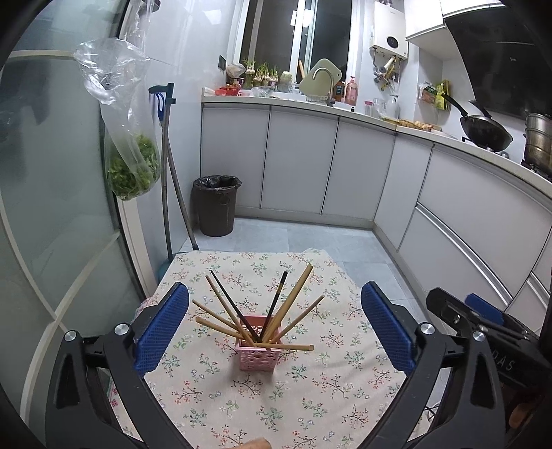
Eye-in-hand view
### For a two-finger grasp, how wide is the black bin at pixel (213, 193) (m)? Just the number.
0.23

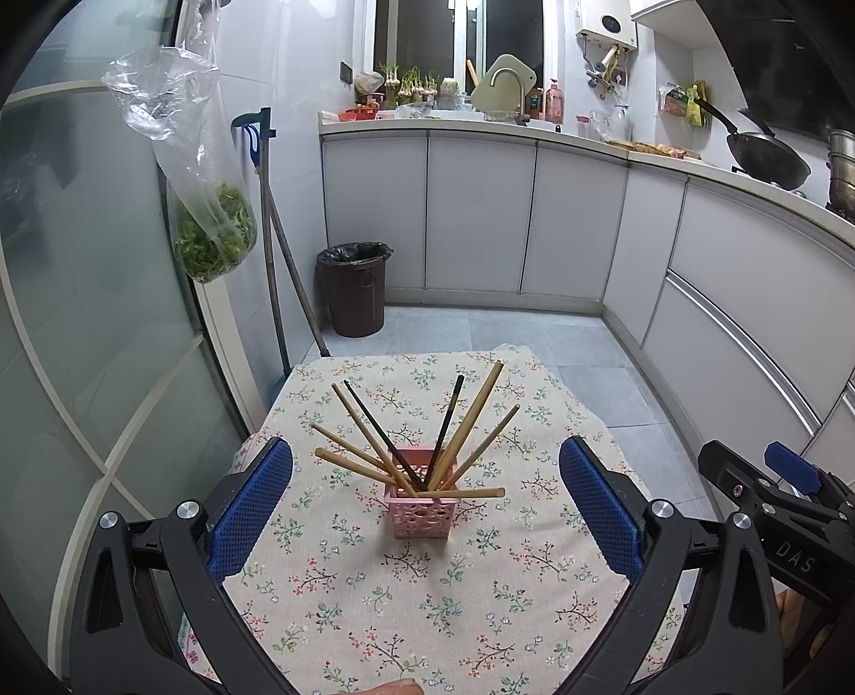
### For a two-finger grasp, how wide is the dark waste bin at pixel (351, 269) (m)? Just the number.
0.22

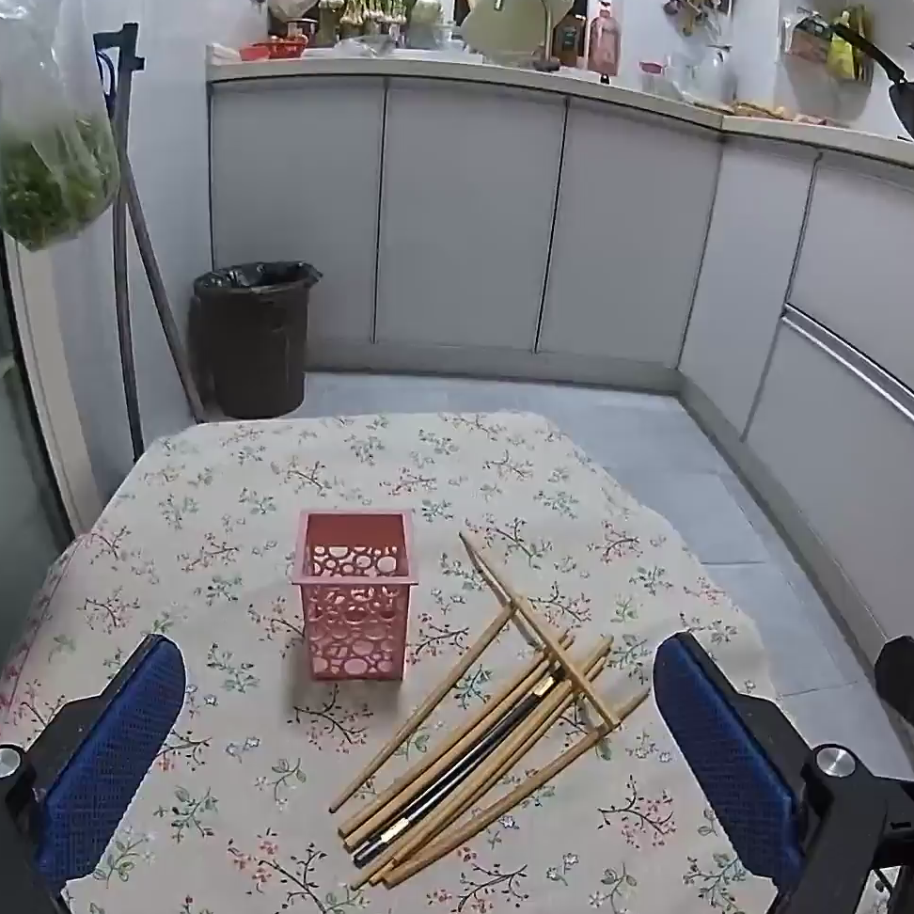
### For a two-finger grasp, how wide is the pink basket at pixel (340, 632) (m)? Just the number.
0.07

